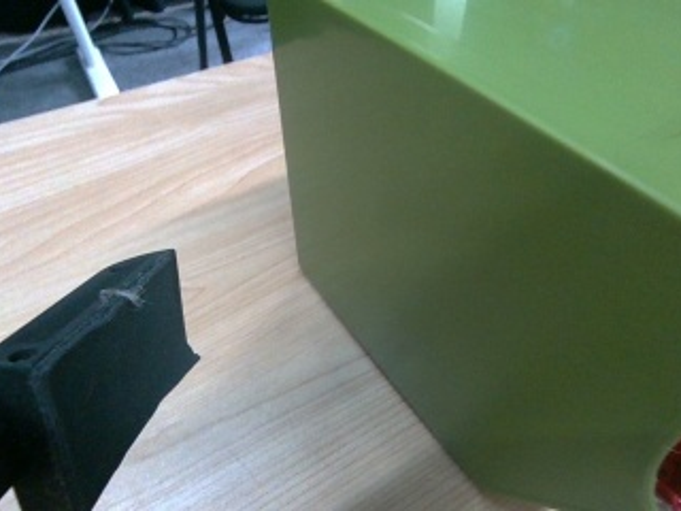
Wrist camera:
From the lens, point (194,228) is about 23.8 cm away.
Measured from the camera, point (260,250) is 22.8 cm away.
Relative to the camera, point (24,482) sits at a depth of 6.4 cm.
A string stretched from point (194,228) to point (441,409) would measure 15.3 cm.
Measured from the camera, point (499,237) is 9.2 cm away.
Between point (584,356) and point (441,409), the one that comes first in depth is point (584,356).
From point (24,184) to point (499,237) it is 27.0 cm.
